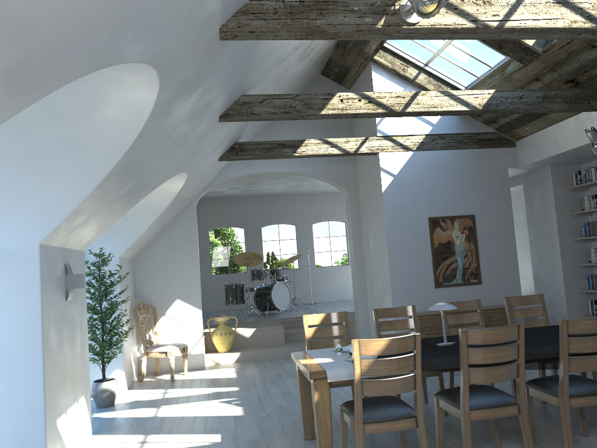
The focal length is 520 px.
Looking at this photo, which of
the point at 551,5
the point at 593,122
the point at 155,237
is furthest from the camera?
the point at 155,237

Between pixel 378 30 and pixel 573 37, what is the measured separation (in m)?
1.59

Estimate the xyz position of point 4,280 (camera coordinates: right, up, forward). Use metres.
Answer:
(-2.18, -0.42, 3.83)

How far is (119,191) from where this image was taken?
4499 millimetres

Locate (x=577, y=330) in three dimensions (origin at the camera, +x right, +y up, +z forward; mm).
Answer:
(1931, -737, 3579)

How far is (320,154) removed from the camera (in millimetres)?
7543

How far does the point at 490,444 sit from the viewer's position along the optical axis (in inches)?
160

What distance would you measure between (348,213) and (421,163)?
1.69m

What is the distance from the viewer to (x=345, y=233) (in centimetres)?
1418

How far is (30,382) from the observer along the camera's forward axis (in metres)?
3.79

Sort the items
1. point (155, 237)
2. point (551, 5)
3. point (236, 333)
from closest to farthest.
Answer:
point (551, 5), point (155, 237), point (236, 333)

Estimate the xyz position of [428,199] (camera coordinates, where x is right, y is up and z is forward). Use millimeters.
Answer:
(1931, 360, 7698)

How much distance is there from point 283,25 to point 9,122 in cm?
197

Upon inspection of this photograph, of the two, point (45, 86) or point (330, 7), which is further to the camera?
point (330, 7)

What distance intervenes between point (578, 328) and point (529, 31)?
2165 mm

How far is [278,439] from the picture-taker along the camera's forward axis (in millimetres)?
4558

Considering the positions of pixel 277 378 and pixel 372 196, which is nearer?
pixel 277 378

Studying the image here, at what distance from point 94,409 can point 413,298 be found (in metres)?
4.45

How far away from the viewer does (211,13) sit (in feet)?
10.2

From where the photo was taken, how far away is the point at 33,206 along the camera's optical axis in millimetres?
3871

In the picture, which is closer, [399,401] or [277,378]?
[399,401]

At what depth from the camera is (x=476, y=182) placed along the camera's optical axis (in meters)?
7.84

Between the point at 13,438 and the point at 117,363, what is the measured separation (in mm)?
3206
